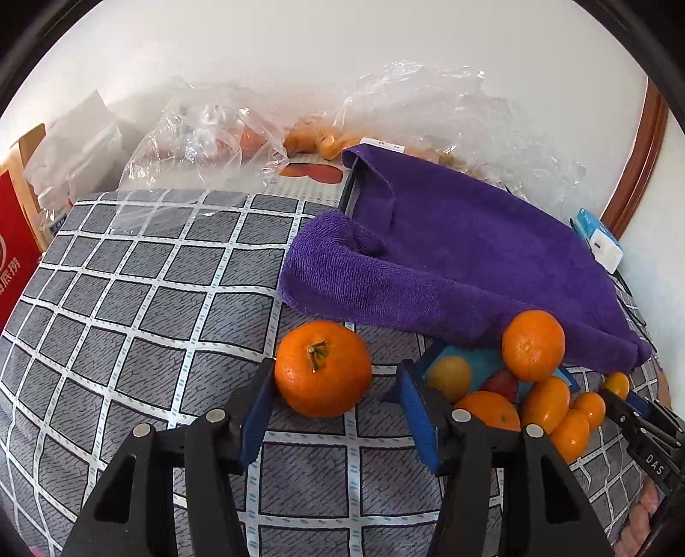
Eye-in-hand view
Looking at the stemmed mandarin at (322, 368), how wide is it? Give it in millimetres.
39

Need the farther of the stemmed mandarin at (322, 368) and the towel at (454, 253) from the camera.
towel

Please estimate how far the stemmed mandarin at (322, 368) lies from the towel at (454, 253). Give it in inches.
6.3

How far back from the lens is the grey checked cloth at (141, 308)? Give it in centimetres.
12.6

